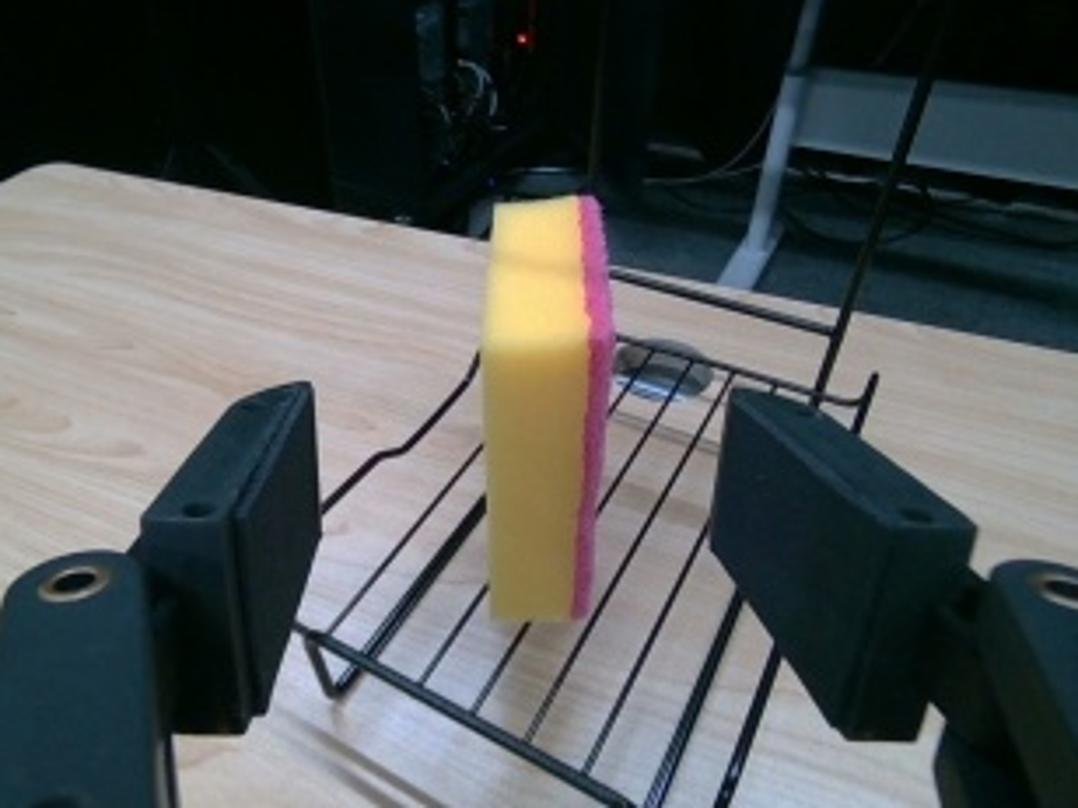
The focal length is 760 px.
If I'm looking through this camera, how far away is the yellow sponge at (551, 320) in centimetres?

17.0

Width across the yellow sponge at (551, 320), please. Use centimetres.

2.7

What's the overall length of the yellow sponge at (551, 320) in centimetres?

12.1

